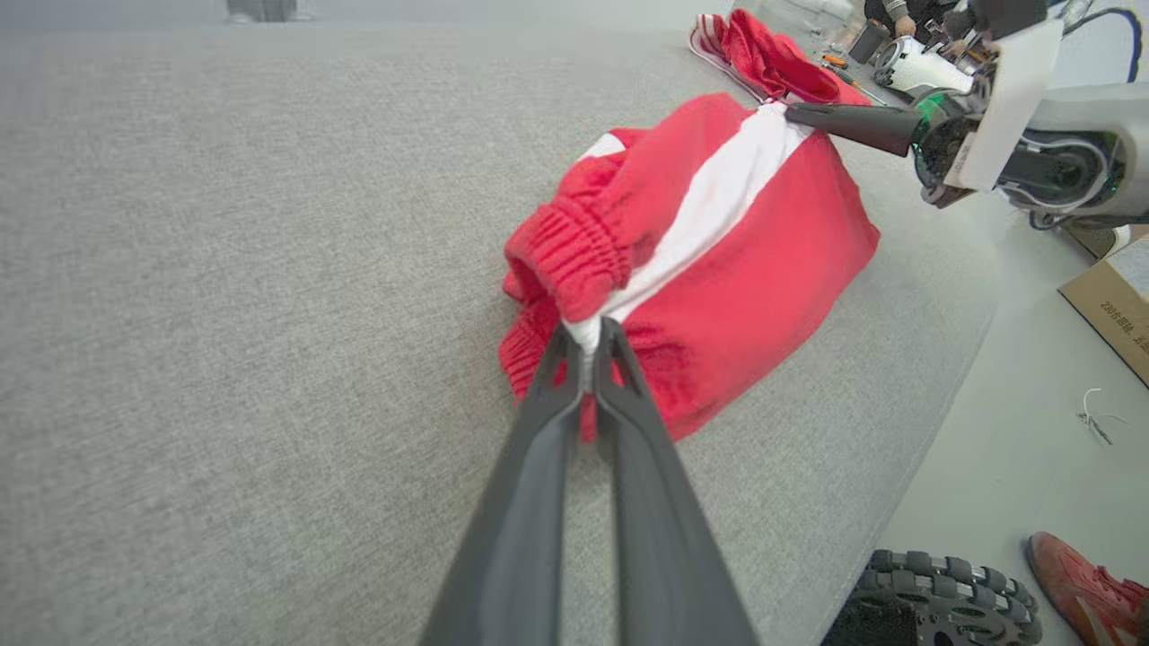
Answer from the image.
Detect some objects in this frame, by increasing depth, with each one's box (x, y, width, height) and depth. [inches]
- black rubber wheel: [823, 550, 219, 96]; 15.1 in
- red cloth: [695, 9, 175, 96]; 17.5 in

